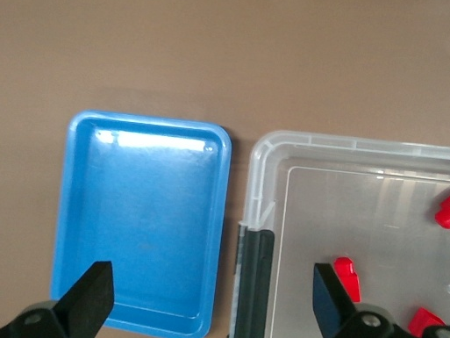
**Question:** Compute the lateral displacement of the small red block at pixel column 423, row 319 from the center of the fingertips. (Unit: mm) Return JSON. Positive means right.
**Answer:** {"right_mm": 270}

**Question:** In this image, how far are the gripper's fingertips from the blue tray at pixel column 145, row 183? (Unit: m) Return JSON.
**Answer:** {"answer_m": 0.406}

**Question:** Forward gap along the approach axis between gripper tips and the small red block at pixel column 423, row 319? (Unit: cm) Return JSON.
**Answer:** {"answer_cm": 28.5}

